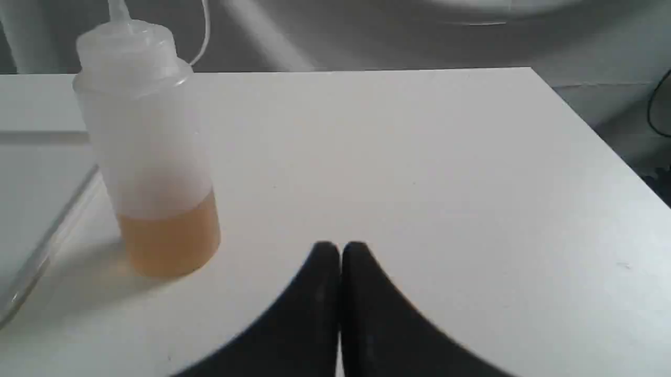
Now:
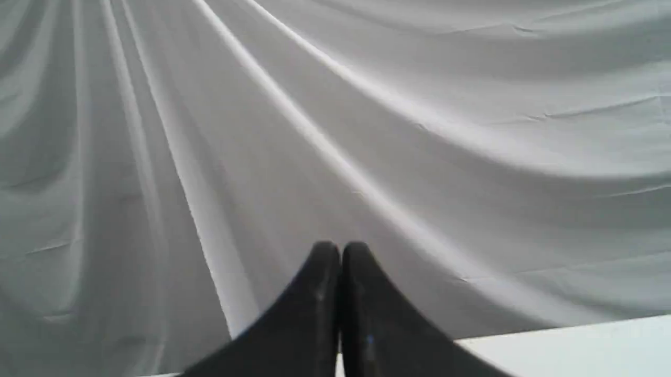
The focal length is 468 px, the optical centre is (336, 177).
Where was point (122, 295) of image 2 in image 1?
out of view
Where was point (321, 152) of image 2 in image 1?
out of view
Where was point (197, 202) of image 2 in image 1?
out of view
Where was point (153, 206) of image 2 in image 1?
out of view
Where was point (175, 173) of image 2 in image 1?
out of view
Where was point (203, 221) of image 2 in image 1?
out of view
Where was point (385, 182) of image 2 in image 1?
out of view
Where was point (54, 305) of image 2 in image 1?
out of view
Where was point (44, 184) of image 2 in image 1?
out of view
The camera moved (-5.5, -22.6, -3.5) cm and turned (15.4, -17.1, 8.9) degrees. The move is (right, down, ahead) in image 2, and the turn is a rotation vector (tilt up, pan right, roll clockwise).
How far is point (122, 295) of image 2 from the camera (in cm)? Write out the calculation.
Match in image 1: out of view, so can't triangulate
Depth ≈ 141.8 cm
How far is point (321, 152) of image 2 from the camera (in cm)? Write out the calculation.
Match in image 1: out of view, so can't triangulate
Depth ≈ 122.2 cm
